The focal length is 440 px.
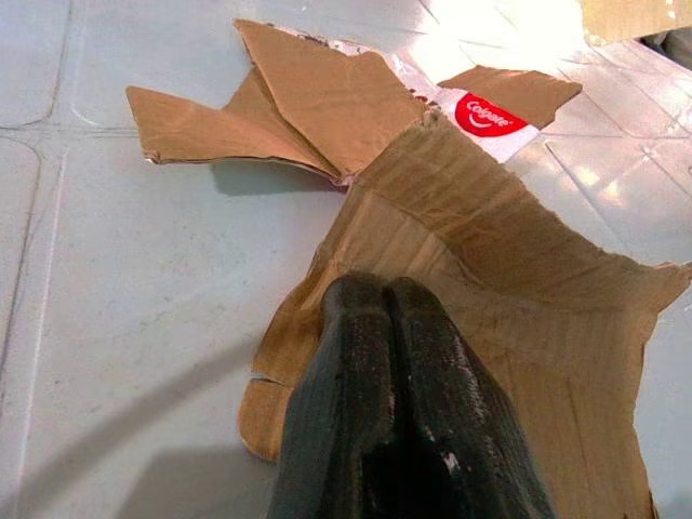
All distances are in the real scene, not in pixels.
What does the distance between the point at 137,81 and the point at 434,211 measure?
0.328 feet

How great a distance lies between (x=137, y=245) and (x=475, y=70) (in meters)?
0.164

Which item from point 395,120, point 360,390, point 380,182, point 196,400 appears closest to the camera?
point 360,390

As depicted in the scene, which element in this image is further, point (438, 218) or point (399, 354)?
point (438, 218)

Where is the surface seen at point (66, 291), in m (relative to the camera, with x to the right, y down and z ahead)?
(-0.057, 0.007, 0.089)

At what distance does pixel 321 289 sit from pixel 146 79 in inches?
3.58

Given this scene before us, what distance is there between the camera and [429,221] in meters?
0.115

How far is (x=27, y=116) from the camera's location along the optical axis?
113 millimetres

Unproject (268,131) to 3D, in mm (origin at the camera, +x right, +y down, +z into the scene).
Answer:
(-24, -38, 134)

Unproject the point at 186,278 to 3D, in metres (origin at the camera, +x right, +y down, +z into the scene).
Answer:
(-0.037, 0.005, 0.101)

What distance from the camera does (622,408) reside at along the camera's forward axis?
0.358 feet

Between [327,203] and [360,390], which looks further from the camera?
[327,203]

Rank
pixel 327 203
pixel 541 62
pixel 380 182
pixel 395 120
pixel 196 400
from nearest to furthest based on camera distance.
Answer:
1. pixel 196 400
2. pixel 380 182
3. pixel 327 203
4. pixel 395 120
5. pixel 541 62

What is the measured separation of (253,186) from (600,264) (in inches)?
3.77

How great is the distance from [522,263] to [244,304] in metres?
0.071

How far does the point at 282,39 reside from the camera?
169 millimetres

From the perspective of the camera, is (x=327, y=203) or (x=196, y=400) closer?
(x=196, y=400)

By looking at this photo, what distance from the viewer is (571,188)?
0.196 meters

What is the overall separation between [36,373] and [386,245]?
7.8 centimetres

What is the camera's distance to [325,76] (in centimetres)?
16.4

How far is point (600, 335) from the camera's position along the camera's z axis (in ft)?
0.383

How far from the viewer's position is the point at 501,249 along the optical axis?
0.377 ft

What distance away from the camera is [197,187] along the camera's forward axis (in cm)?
11.8
